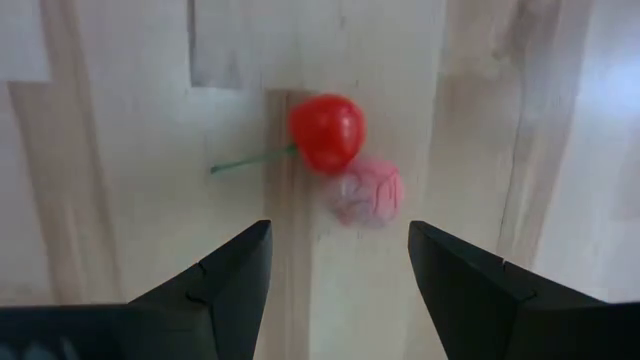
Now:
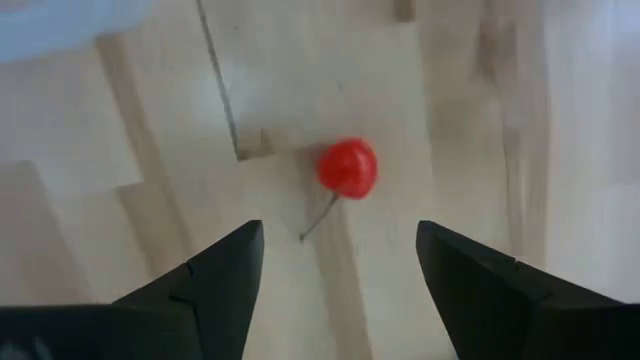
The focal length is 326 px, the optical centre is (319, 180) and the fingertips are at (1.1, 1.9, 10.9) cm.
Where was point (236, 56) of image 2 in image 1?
out of view
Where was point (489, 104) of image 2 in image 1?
[509, 90]
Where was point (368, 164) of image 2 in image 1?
[354, 131]
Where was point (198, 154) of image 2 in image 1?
[138, 65]
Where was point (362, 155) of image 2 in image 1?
[348, 119]
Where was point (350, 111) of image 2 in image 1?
[347, 59]
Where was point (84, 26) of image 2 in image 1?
out of view
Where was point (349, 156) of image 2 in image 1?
[333, 117]
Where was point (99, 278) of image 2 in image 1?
out of view
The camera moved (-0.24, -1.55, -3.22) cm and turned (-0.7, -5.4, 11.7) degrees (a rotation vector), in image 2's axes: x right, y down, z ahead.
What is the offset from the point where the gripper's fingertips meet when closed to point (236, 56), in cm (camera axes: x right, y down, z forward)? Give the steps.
Match in image 1: out of view, so can't triangulate
Estimated depth: about 13.4 cm
Right of the camera = (x - centre x) * depth / focal length = (236 - 319) * 13.4 / 326 = -3.4 cm
Down from the camera = (y - centre y) * depth / focal length = (56 - 180) * 13.4 / 326 = -5.1 cm
From the fingertips = (right, down, depth) - fingertips = (-3.4, -5.1, 13.4) - (1.1, 1.9, 10.9) = (-4.5, -7.0, 2.5) cm
Would closing now pinch that exact spot? no
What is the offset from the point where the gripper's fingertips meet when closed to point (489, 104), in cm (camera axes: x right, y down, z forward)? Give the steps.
Match in image 1: (509, 90)
Lens distortion: small
Corrected for the turn = (509, 90) rotated by (0.7, 5.4, -11.7) degrees = (529, 38)
Parallax in y = 38 - 104 = -66 px
Pixels from centre = 38 - 180 = -142 px
Depth = (focal length * move down - pixels from centre * move ahead) / parallax = (326 * (-1.55) - (-142) * (-3.22)) / (-66) = (-505.3 - 457.24) / (-66) = -962.54 / (-66) = 14.6 cm
Right of the camera = (x - centre x) * depth / focal length = (489 - 319) * 14.6 / 326 = 7.6 cm
Down from the camera = (y - centre y) * depth / focal length = (104 - 180) * 14.6 / 326 = -3.4 cm
From the fingertips = (right, down, depth) - fingertips = (7.6, -3.4, 14.6) - (1.1, 1.9, 10.9) = (6.5, -5.3, 3.7) cm
Would closing now pinch that exact spot? no
